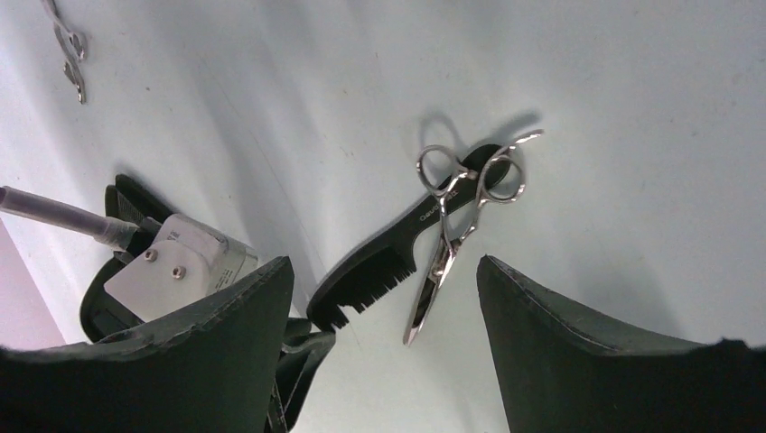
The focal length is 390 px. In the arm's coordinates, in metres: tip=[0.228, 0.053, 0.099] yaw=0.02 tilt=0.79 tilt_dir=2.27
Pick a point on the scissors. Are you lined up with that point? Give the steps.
Scissors: at (448, 245)
Where the gripper would land if lowered straight down: (467, 209)
Error right in the picture ≈ -0.010 m
Error up in the picture ≈ -0.025 m
Picture right, in the arm's axes = (cos(yaw), sin(yaw)) = (cos(0.02), sin(0.02)) = (1.000, 0.020)
Picture up, in the arm's axes = (-sin(yaw), cos(yaw)) = (-0.020, 1.000)
Move = error right × picture right + error up × picture up = -0.010 × (1.000, 0.020) + (-0.025) × (-0.020, 1.000) = (-0.009, -0.025) m
New position = tip + move = (0.228, 0.053) + (-0.009, -0.025) = (0.219, 0.028) m
Length of the move = √((-0.009)² + (-0.025)²) = 0.027 m
Lined up (within 0.02 m)? 0.027 ≥ 0.02, so no
